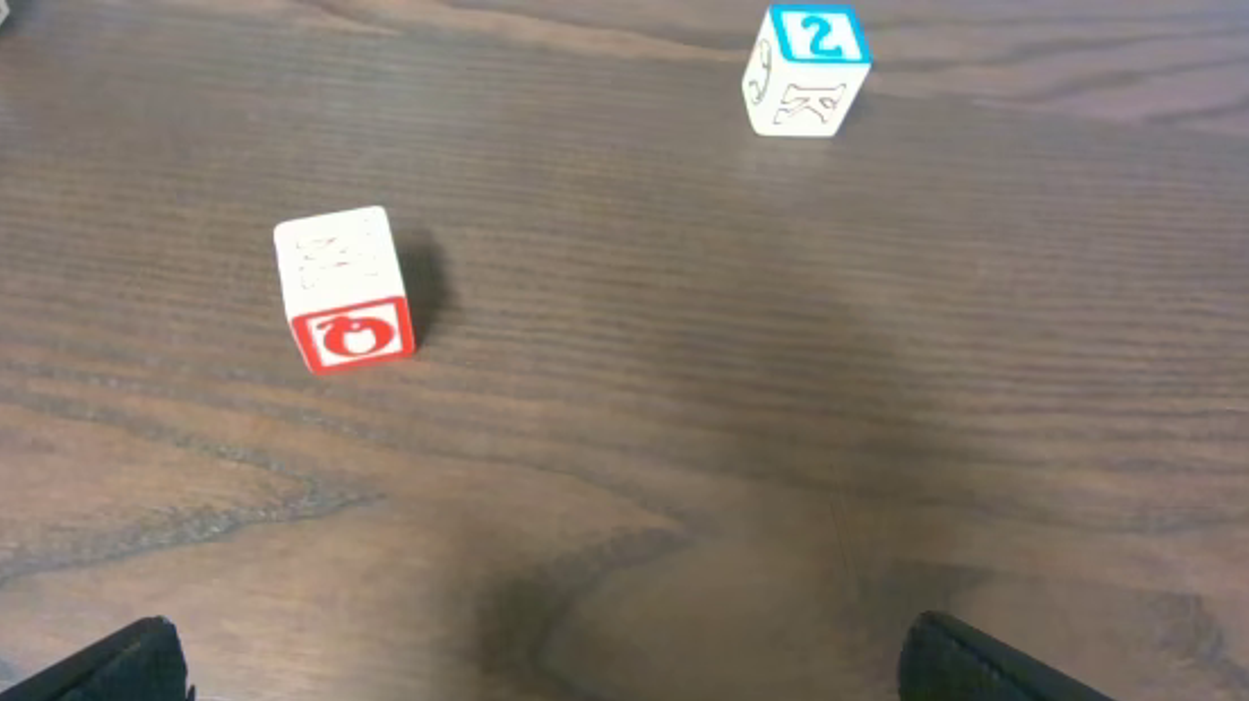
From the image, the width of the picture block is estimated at 29 mm.
